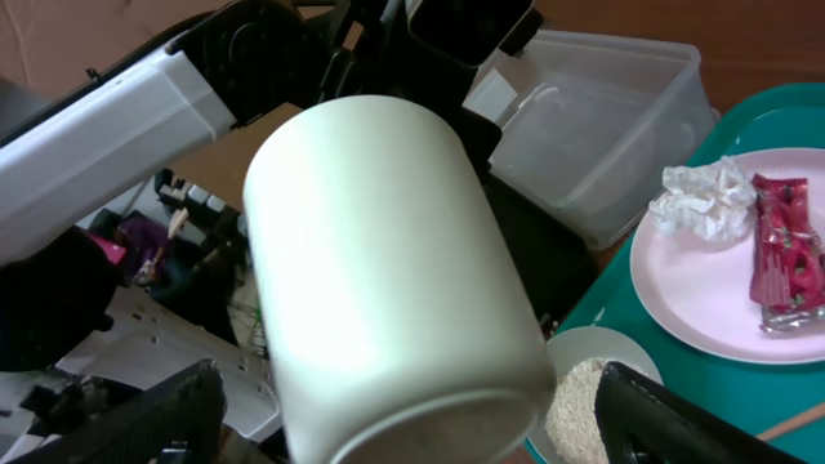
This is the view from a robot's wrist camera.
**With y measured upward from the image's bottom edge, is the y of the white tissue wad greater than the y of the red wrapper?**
Yes.

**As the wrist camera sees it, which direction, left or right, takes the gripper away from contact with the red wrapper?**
Left.

